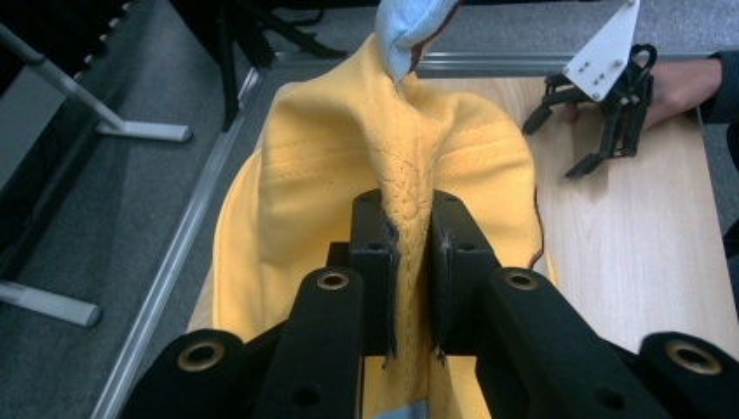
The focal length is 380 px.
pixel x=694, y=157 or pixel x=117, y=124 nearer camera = pixel x=694, y=157
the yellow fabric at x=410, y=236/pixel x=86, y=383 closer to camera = yellow fabric at x=410, y=236
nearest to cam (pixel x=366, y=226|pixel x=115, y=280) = pixel x=366, y=226
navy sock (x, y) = no navy sock in this image
